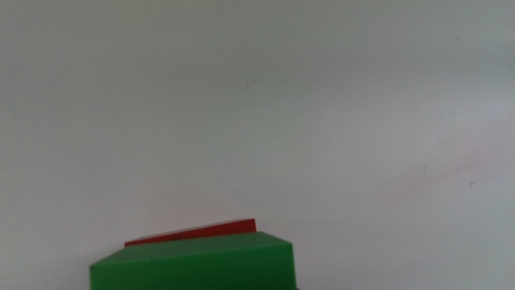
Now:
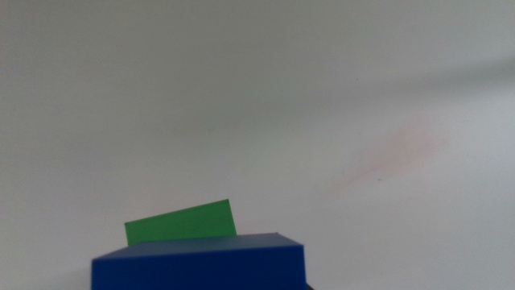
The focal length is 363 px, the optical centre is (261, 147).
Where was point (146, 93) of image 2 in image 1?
[132, 24]
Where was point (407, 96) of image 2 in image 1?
out of view
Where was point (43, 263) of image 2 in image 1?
out of view
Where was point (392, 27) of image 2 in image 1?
out of view
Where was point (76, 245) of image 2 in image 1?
[21, 231]
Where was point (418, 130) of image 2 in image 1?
out of view
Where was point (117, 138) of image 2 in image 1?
[86, 86]
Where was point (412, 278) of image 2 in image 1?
out of view
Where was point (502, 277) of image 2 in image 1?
out of view
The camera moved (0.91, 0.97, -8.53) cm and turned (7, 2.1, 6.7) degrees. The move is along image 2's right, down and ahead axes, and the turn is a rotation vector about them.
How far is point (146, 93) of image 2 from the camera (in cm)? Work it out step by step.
Match in image 1: (132, 24)
Lens distortion: small
With the camera's turn undone = (132, 24) rotated by (-7, -2.1, -6.7) degrees = (110, 86)
Shift in x = 110 − 146 = -36 px
Pixels from centre = 110 − 261 = -151 px
Depth = (focal length × move right − pixels from centre × move ahead) ÷ shift = (363 × 0.91 − (-151) × (-8.53)) ÷ (-36) = (330.33 − 1288.03) ÷ (-36) = -957.7 ÷ (-36) = 26.6 cm
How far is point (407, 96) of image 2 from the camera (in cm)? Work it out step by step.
Match in image 1: out of view, so can't triangulate
Depth ≈ 27.7 cm
